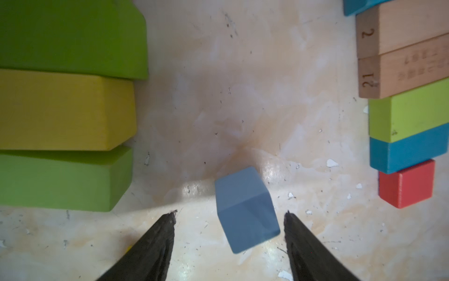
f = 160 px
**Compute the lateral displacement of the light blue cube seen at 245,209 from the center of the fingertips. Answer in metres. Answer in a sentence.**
Measured sideways from the fingers, the position of the light blue cube seen at 245,209 is 0.010m right.

